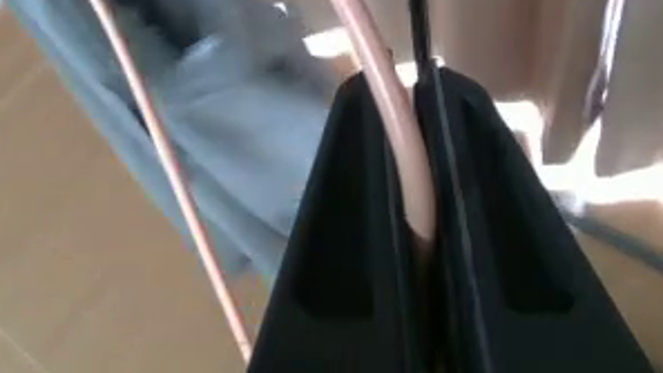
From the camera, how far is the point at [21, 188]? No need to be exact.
1.4 meters
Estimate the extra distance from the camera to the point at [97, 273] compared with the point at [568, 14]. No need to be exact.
0.4 meters
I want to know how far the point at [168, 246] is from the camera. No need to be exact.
1.3 meters
